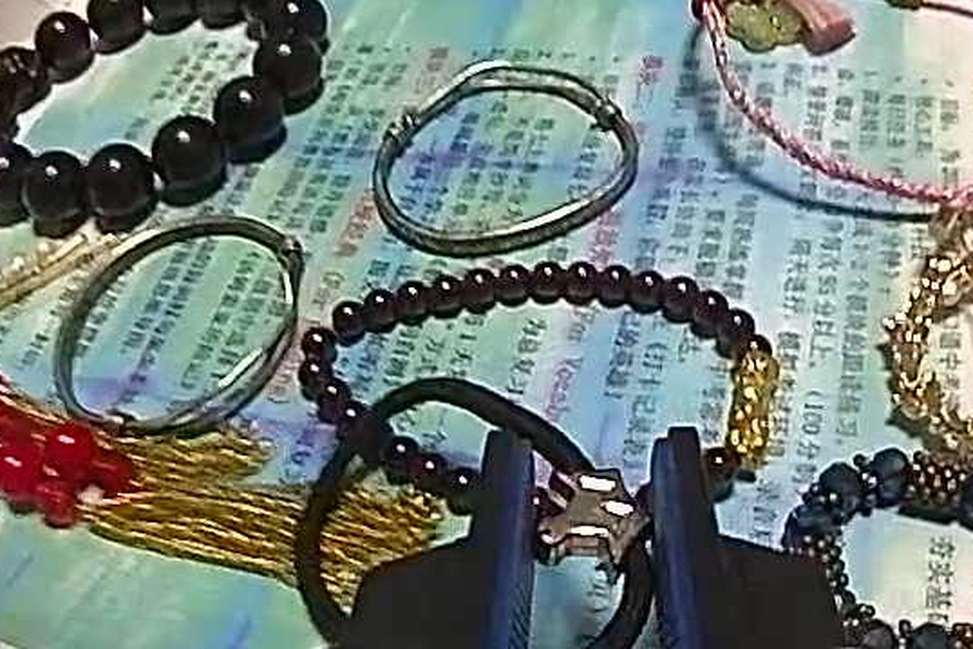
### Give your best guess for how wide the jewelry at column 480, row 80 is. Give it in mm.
49

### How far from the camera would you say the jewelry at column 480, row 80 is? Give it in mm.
222

